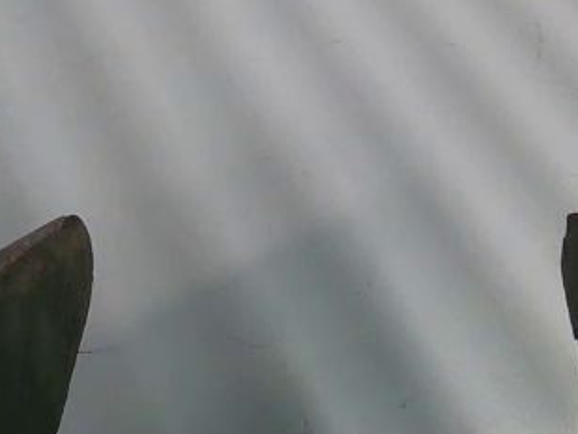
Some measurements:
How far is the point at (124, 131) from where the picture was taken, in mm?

206 millimetres

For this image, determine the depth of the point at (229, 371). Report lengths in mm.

180 millimetres

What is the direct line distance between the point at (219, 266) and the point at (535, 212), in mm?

82 millimetres

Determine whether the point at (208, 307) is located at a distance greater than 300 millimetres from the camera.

no

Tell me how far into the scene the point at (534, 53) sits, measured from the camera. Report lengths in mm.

231 millimetres

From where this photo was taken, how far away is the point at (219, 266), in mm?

191 millimetres

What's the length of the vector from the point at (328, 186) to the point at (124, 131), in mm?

54 millimetres

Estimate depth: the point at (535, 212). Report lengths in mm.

204 millimetres

